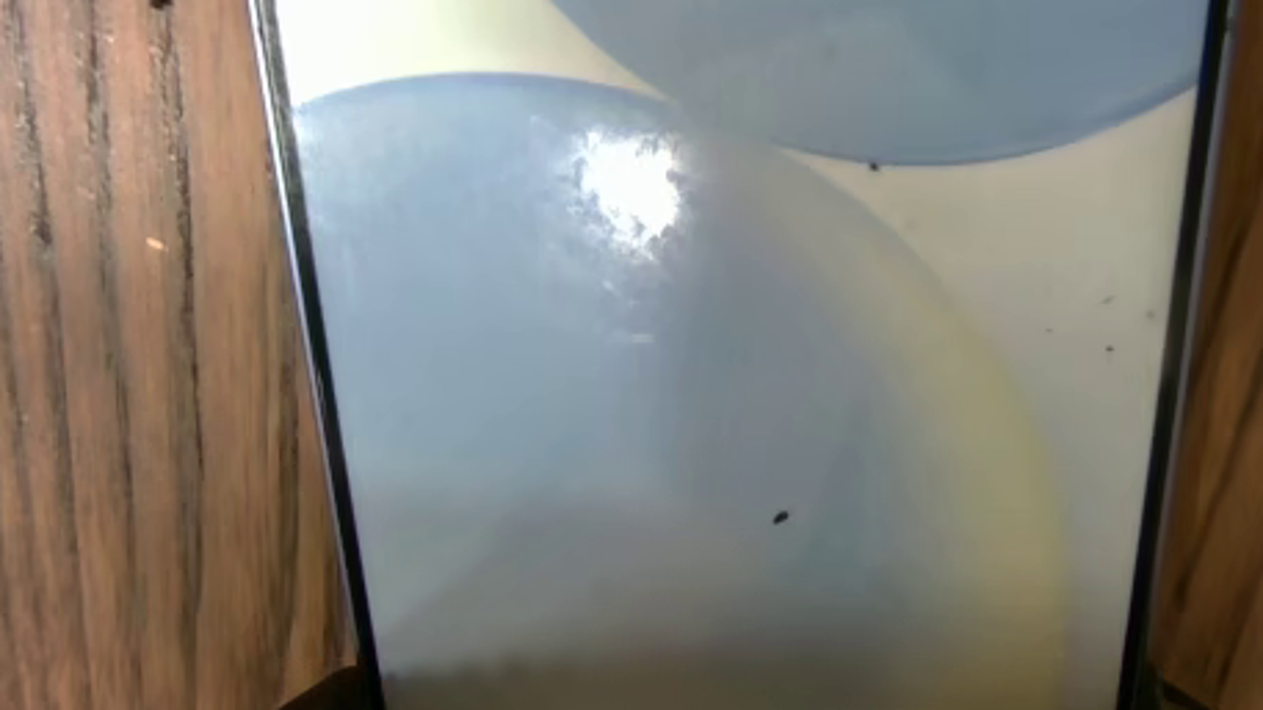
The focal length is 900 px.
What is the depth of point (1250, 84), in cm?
7.9
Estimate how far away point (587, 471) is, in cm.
7.8
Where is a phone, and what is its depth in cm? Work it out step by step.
Position in the image: (744, 169)
Edge pixels: (319, 403), (1178, 403)
Apparent size = 1178 - 319 = 859 px
Physical size: about 7.4 cm
Distance from the camera = focal length * physical size / apparent size = 900 * 7.4 / 859 = 7.8 cm
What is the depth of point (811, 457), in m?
0.08
